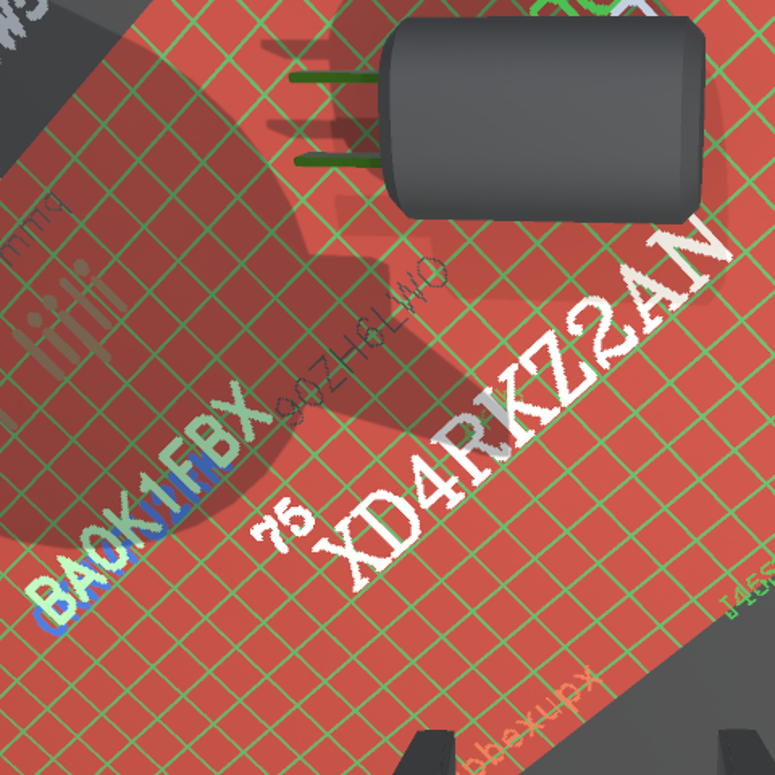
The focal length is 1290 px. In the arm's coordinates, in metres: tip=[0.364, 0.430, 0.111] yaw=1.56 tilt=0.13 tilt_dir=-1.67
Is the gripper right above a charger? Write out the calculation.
Charger: at (536, 118)
Spot straight below the gripper: (639, 513)
Error right in the image ≈ -0.013 m
Error up in the image ≈ 0.071 m
Image right, in the arm's axes = (cos(yaw), sin(yaw)) = (cos(1.56), sin(1.56)) = (0.011, 1.000)
Image up, in the arm's axes = (-sin(yaw), cos(yaw)) = (-1.000, 0.011)
Move = error right × image right + error up × image up = -0.013 × (0.011, 1.000) + 0.071 × (-1.000, 0.011) = (-0.071, -0.012) m
New position = tip + move = (0.364, 0.430) + (-0.071, -0.012) = (0.293, 0.418) m
Length of the move = √((-0.071)² + (-0.012)²) = 0.072 m
Lined up (within 0.02 m)? 0.072 ≥ 0.02, so no
